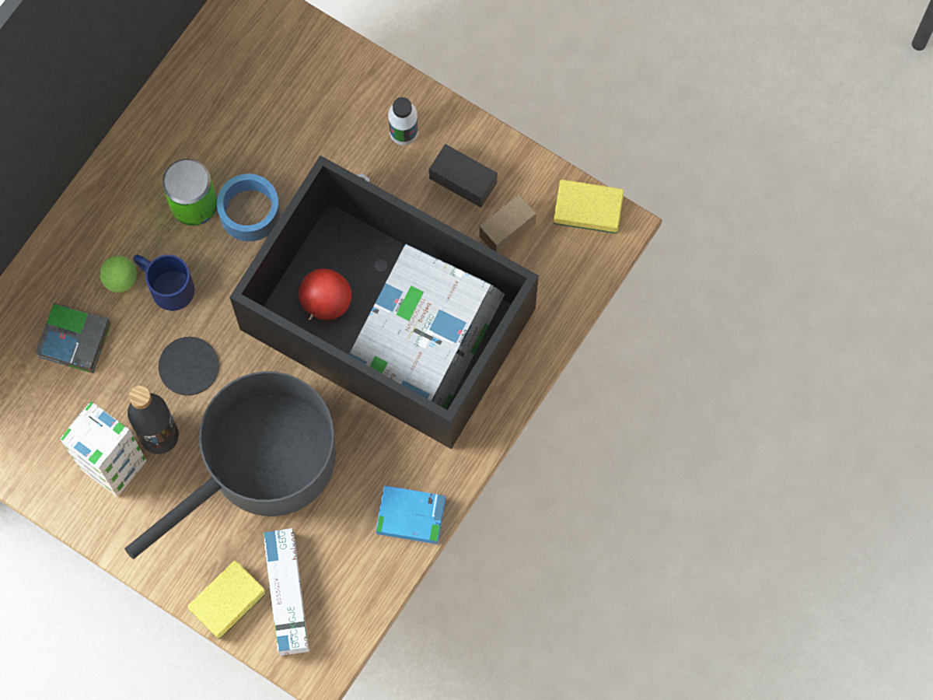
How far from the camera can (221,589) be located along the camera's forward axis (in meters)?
3.551

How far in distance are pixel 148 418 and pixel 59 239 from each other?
41.4 centimetres

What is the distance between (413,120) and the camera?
3.709 meters

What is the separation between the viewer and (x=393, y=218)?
3.641 meters

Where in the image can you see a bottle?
(152,421)

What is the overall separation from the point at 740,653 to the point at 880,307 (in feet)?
2.272

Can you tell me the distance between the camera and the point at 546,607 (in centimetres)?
420.3

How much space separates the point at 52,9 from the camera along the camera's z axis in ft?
10.878

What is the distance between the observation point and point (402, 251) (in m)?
3.615

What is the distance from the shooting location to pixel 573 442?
4.286 meters

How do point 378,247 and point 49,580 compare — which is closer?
point 378,247

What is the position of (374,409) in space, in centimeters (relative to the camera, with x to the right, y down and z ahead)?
(-14.2, 9.1, 366.3)

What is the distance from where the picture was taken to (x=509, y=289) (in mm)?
3644

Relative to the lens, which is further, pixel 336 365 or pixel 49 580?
pixel 49 580

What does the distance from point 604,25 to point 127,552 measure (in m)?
1.577

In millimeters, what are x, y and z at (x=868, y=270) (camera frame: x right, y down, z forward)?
(739, -146, 4377)

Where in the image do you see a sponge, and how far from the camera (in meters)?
[227, 600], 3.547 meters

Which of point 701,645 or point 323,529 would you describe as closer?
point 323,529

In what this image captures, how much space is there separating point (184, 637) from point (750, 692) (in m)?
0.996
